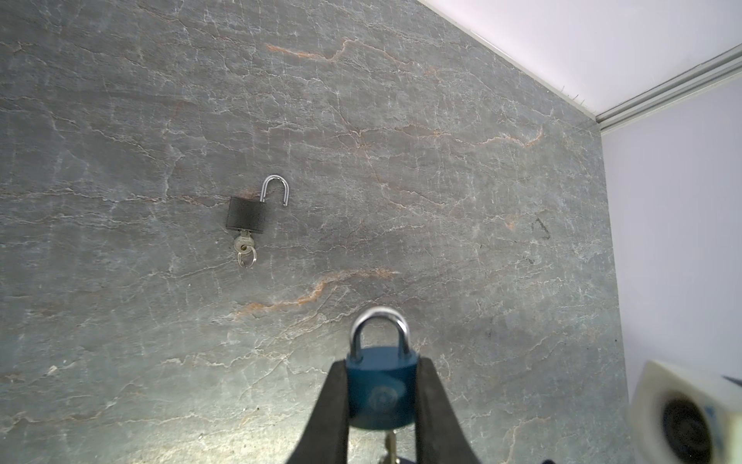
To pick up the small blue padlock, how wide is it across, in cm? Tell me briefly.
Around 2.3 centimeters, I'd say.

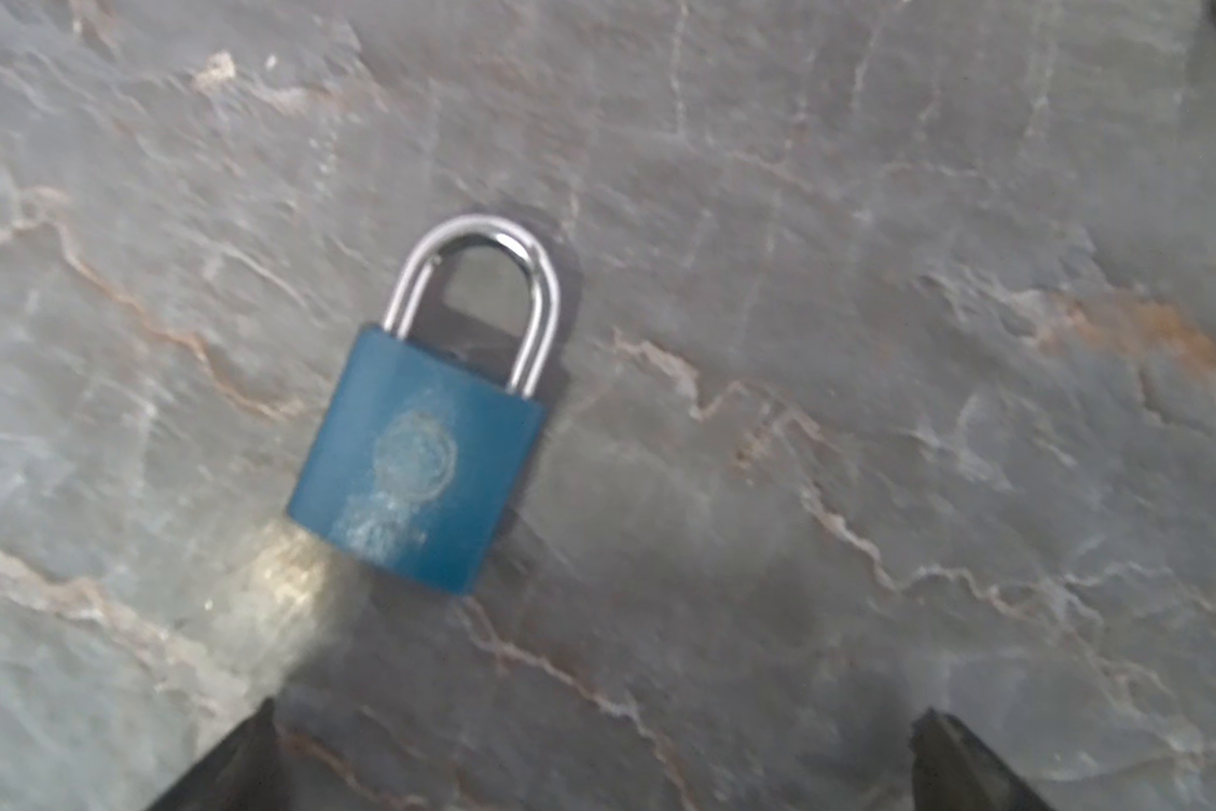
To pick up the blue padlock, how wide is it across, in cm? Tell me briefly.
Around 2.5 centimeters, I'd say.

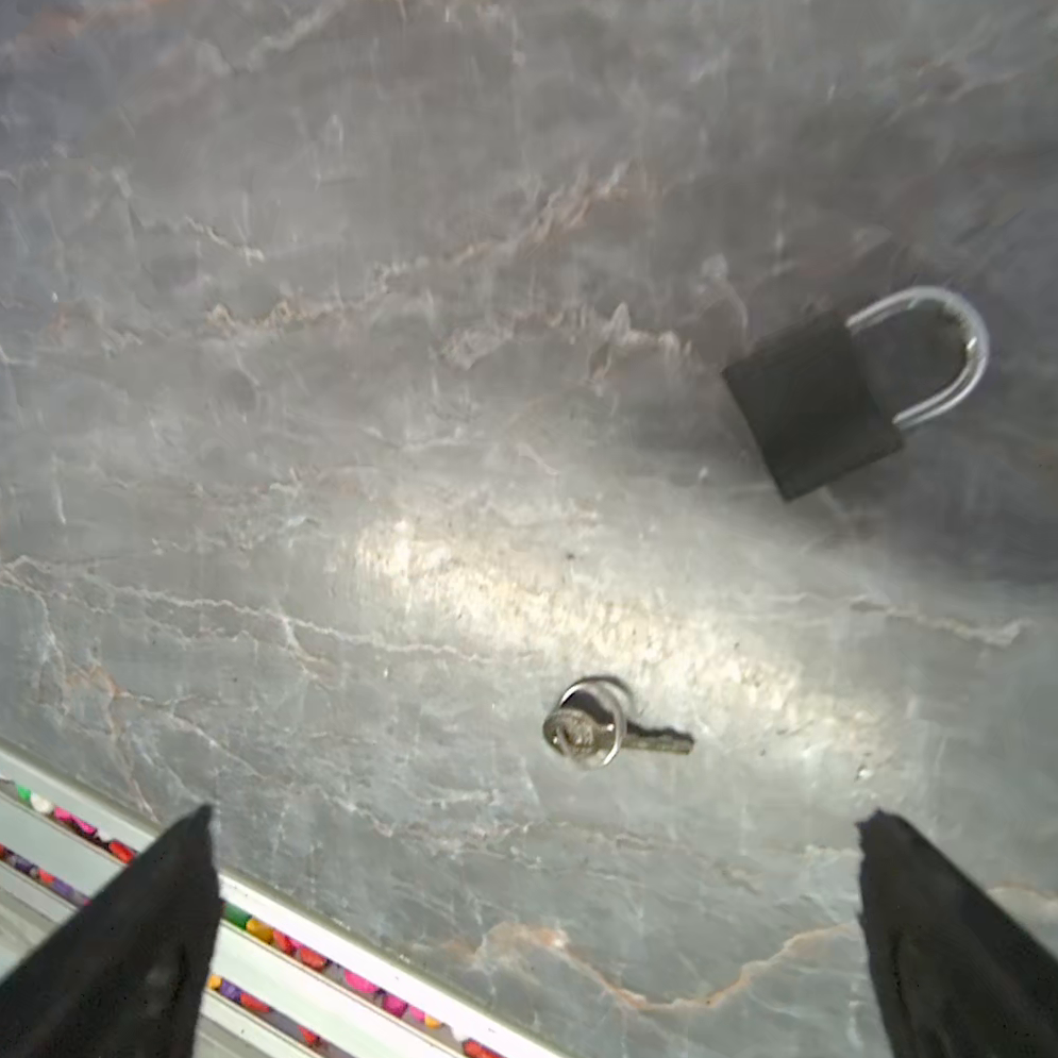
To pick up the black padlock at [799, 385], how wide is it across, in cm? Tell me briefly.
Around 3.0 centimeters, I'd say.

